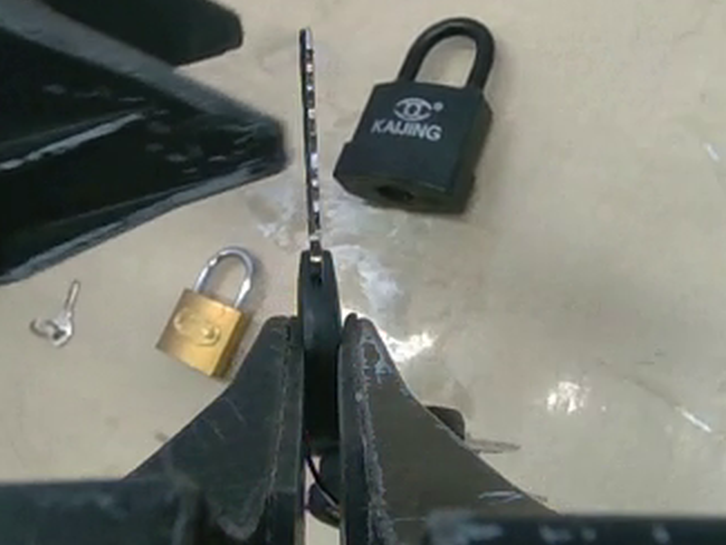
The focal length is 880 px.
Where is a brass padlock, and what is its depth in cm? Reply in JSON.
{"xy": [204, 331], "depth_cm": 38.9}
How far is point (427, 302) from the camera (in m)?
0.356
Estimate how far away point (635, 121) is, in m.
0.342
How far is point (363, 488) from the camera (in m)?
0.080
